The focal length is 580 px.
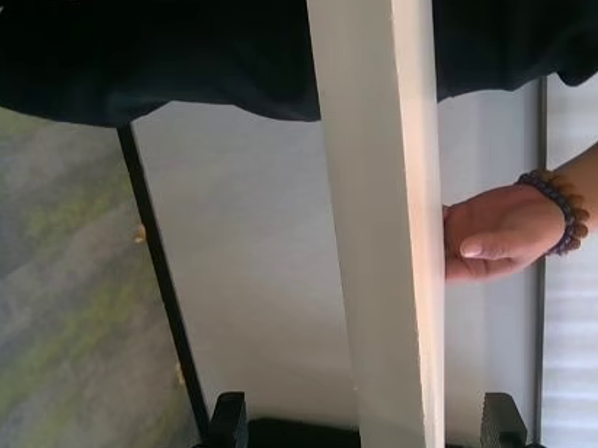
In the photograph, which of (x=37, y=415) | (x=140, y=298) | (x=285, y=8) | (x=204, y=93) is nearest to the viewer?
(x=285, y=8)

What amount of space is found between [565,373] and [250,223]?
861 millimetres

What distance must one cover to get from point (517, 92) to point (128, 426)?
112.4 centimetres

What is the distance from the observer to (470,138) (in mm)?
1241

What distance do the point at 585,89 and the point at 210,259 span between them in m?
0.917

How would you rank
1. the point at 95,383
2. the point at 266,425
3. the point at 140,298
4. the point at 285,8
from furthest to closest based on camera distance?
the point at 266,425
the point at 140,298
the point at 95,383
the point at 285,8

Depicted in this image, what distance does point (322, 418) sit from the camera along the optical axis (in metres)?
1.514

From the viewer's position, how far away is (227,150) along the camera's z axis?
1.296m

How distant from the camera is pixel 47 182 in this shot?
1088mm

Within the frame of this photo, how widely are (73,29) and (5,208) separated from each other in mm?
480

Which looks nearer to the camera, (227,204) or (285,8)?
(285,8)

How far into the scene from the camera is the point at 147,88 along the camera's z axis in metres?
0.610

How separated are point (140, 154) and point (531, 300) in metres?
0.972

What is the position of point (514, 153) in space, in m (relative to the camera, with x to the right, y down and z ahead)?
(0.469, -0.153, 1.232)

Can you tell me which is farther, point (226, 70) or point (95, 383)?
point (95, 383)

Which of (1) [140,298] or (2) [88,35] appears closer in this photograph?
(2) [88,35]

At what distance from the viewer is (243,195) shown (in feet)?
4.346

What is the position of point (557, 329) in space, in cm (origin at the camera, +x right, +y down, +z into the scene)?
(62.7, 25.5, 134.1)

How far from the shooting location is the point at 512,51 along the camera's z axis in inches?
20.09

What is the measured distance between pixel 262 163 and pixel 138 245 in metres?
0.357

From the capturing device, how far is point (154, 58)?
585mm

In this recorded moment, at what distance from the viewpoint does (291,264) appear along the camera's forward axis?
136.3 centimetres

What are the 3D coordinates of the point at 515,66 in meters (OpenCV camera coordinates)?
(0.199, -0.145, 0.524)
